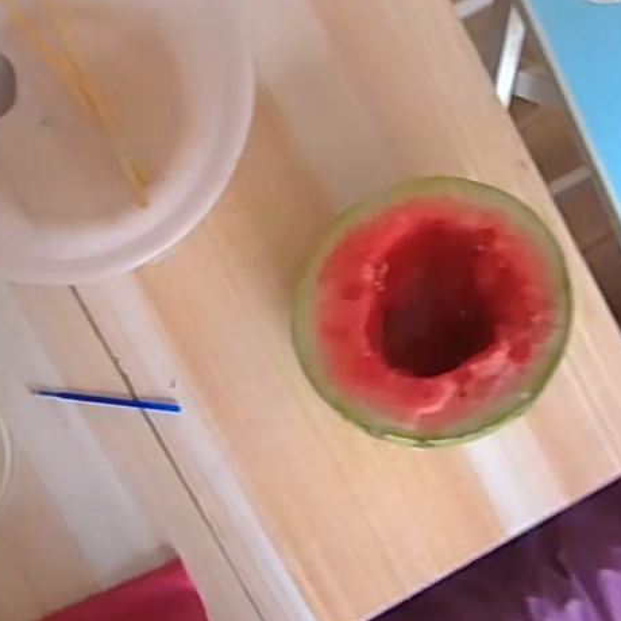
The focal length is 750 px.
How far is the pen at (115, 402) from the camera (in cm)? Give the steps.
Opposite edges: (30, 391), (181, 409)
Physical size parallel to the image plane ≈ 11.4 cm
Size in the image = sqrt((181 - 30)^2 + (409 - 391)^2) = 152 px
Depth = focal length * physical size / size in the image = 750 * 11.4 / 152 = 56.2 cm
